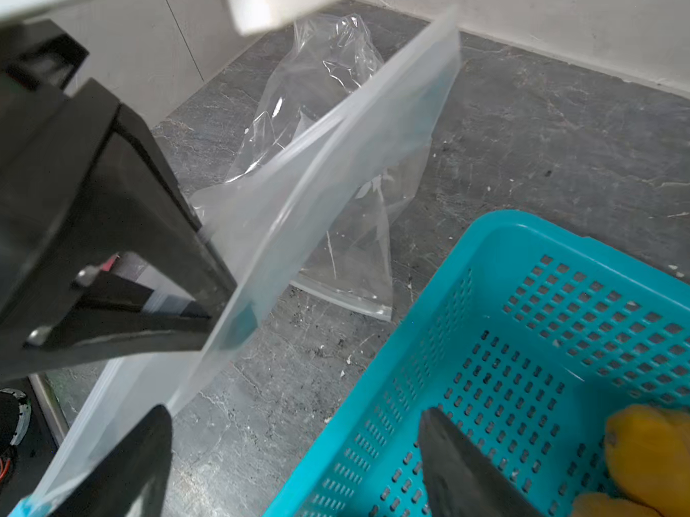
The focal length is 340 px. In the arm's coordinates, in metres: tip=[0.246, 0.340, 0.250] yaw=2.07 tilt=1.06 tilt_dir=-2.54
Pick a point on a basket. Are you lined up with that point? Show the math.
Basket: pixel (545, 333)
Where the gripper would land, going straight down: (341, 448)
Offset right in the image ~ 0.167 m
Offset up in the image ~ 0.080 m
Image right, in the arm's axes = (cos(yaw), sin(yaw)) = (cos(2.07), sin(2.07)) = (-0.479, 0.878)
Image up, in the arm's axes = (-sin(yaw), cos(yaw)) = (-0.878, -0.479)
Move = offset right * image right + offset up * image up = 0.167 * (-0.479, 0.878) + 0.080 * (-0.878, -0.479) = (-0.150, 0.108) m
New position = tip + move = (0.246, 0.340) + (-0.150, 0.108) = (0.096, 0.448) m
Length of the move = sqrt((-0.150)**2 + 0.108**2) = 0.185 m
Lined up (within 0.02 m)? 0.185 >= 0.02, so no
